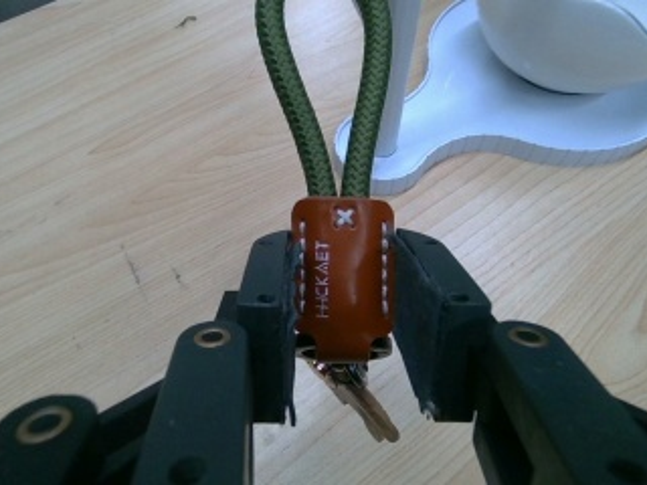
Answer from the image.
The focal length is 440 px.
The key strap near column 340, row 277 and the point at column 451, row 364 are 2.9 cm apart.
Taking depth into account, the point at column 623, row 306 and the point at column 425, row 39 are 22.9 cm apart.
Judging by eye, the key strap near column 340, row 277 is 9.5 cm from the camera.
Depth-wise, of the point at column 569, row 209 and the point at column 352, row 324, the nearer is the point at column 352, row 324.
From the camera's viewpoint, the closer of the point at column 623, row 306 and the point at column 571, row 158 is the point at column 623, row 306.
The distance from the camera to the point at column 63, row 102 is 30.9 cm.
Between the point at column 569, row 209 and the point at column 571, row 158, the distance is 3.4 cm.
